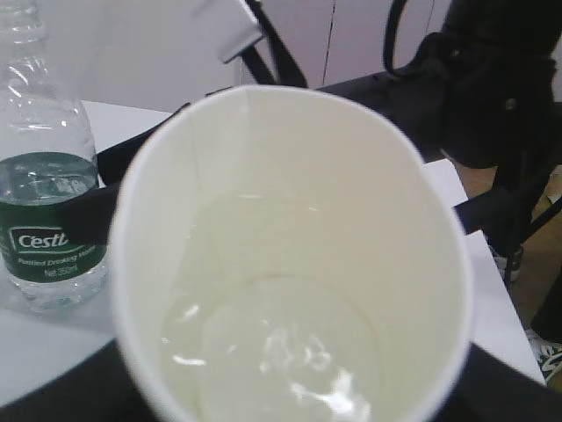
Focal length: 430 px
Find out if point (450,171) is farther than 20 cm from the camera
(yes/no)
yes
Find out if point (485,287) is farther than 20 cm from the camera
(yes/no)
yes
Find out if point (166,47) is farther than 40 cm from the camera
(yes/no)
yes
Find out if point (511,321) is farther than 10 cm from the camera
(yes/no)
yes
